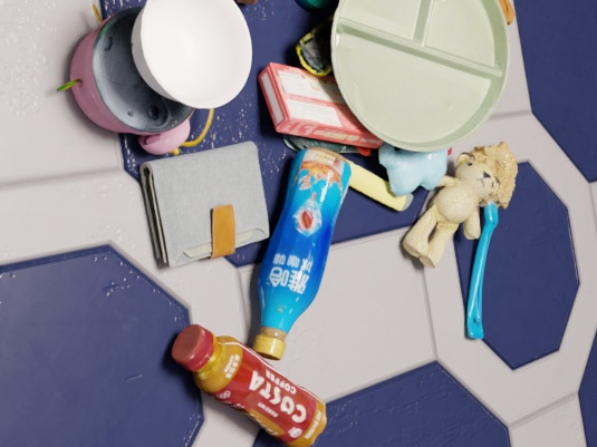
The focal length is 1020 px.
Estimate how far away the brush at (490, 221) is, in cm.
128.8
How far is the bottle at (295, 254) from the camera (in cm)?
104.9
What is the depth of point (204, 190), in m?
0.982
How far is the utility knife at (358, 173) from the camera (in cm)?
115.0
